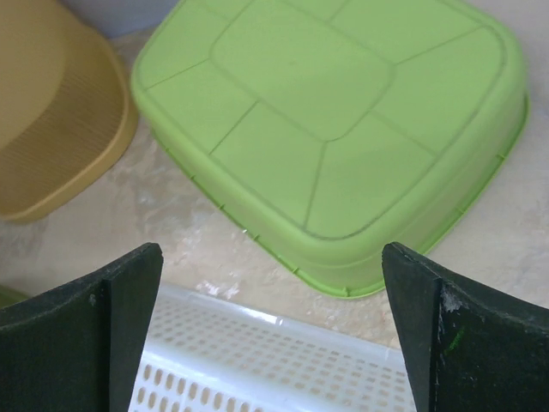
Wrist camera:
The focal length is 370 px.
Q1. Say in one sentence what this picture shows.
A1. A gripper's two dark fingers are open above a pale surface with a green plastic container lying upside down, a white perforated container and a tan one.

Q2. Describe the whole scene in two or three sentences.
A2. An upturned green plastic container with rounded corners and raised lines on its base rests on a pale, mottled surface. A tan container is partly visible at the upper left, and a white container with rows of holes is at the bottom. Two dark gripper fingers come in from the lower left and lower right, with nothing held between them.

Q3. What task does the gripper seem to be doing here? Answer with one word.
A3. Reaching

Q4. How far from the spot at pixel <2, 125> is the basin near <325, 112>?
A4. Approx. 30 cm

